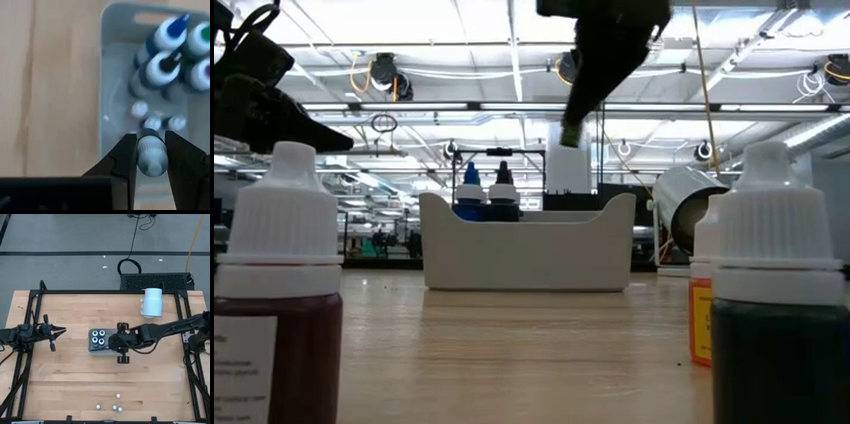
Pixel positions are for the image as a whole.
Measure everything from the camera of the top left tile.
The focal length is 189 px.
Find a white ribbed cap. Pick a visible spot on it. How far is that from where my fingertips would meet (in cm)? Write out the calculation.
Where the fingertips would meet: pixel (150, 138), depth ≈ 10.9 cm
White ribbed cap: pixel (150, 146), depth ≈ 9.0 cm
Forward = object depth − fingertip depth = 9.0 − 10.9 = -1.9 cm
Right of the fingertips ≈ -0.2 cm
Down from the fingertips ≈ 0.1 cm
Straight-line distance = √(forward² + right² + down²) = √((-1.9)² + (-0.2)² + 0.1²) = 1.9 cm
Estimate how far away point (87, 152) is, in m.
0.241
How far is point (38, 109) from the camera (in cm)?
23.4
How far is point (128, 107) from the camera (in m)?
0.257
